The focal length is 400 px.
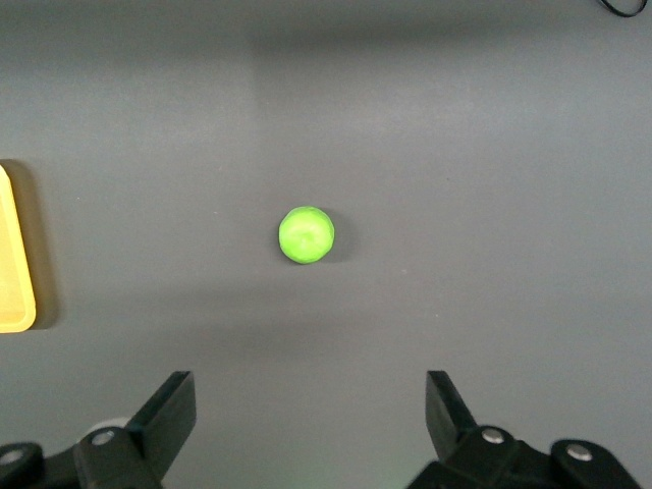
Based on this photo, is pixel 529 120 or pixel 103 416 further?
pixel 103 416

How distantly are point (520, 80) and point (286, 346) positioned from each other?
0.512 meters

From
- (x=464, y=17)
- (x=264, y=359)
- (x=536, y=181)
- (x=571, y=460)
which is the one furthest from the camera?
(x=264, y=359)

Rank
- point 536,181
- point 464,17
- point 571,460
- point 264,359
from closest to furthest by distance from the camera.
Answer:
point 571,460
point 464,17
point 536,181
point 264,359

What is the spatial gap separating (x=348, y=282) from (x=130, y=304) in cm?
34.4

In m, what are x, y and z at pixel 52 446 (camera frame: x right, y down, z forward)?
(-0.475, 0.345, 0.672)

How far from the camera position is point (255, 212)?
580 mm

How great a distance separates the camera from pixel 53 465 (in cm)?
10.4

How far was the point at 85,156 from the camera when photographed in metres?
0.572

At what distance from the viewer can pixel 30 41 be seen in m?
0.544

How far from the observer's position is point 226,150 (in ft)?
1.850

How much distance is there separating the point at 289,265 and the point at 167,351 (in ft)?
0.811

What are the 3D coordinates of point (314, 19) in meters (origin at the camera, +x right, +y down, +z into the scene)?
(-0.019, -0.305, 0.527)

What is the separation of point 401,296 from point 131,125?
468 mm

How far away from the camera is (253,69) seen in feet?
1.777

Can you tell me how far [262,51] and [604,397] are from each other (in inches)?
29.09

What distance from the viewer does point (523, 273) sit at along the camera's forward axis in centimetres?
58.6

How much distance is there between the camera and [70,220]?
1.944ft

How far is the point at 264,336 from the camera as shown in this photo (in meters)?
0.619

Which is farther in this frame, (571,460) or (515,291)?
(515,291)

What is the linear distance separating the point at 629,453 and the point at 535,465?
750 mm

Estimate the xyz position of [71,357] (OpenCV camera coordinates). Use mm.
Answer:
(-419, 181, 637)
